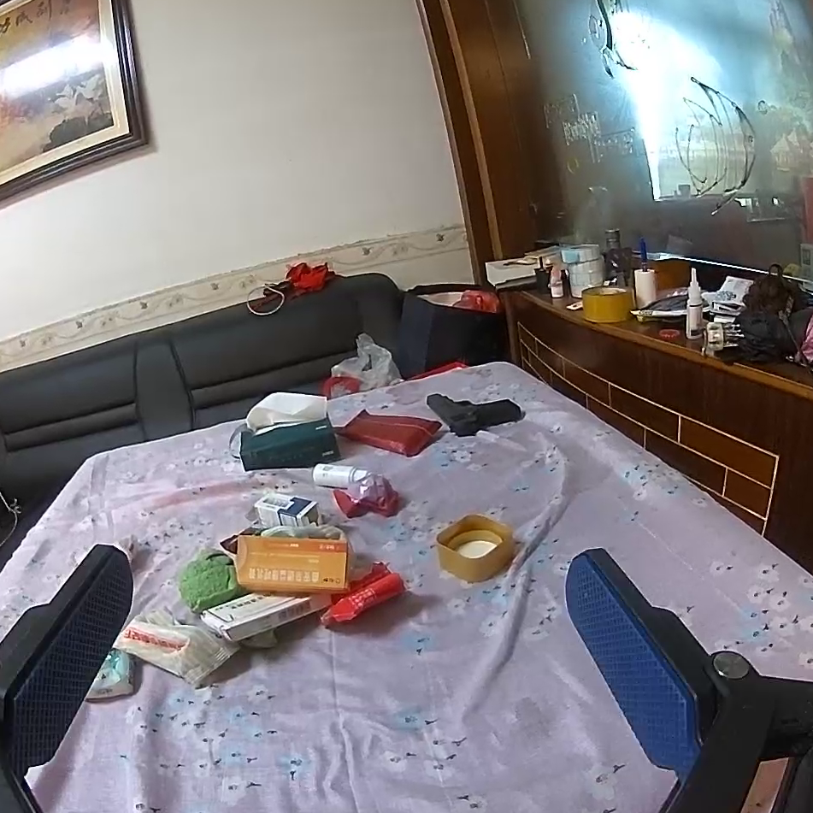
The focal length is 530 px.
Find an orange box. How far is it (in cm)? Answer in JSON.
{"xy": [280, 565], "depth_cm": 46.9}
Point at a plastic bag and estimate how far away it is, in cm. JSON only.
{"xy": [370, 368], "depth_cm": 169.6}
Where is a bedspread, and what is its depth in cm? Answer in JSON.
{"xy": [442, 755], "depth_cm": 30.2}
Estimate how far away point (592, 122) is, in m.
1.020
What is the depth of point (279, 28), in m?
1.694
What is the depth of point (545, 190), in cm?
137.5
